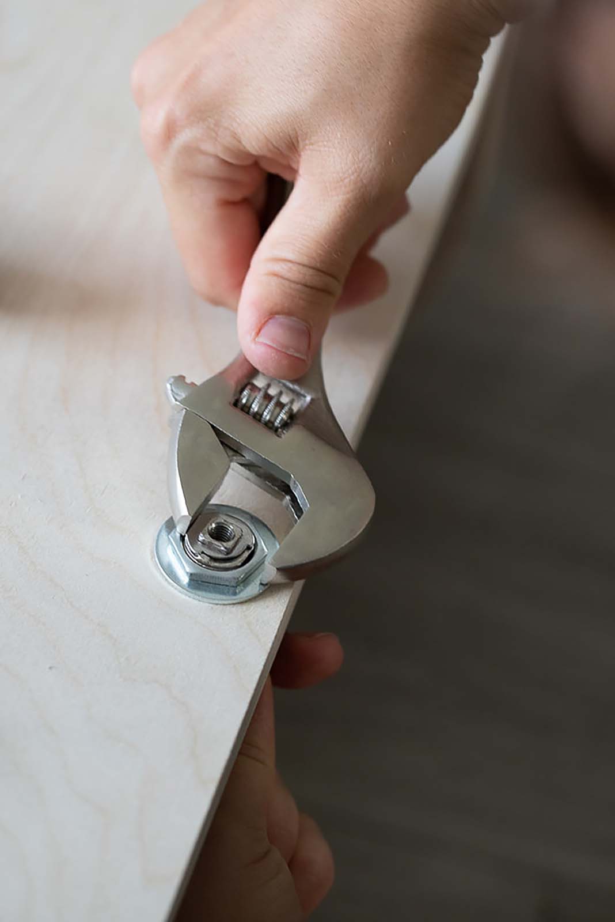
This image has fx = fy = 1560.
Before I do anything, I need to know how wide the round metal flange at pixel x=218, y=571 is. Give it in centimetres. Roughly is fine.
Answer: 3
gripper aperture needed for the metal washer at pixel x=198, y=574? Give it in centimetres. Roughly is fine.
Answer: 3
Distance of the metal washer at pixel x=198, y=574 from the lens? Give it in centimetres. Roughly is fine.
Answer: 39
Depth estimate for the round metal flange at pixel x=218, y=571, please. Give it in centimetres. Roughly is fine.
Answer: 39
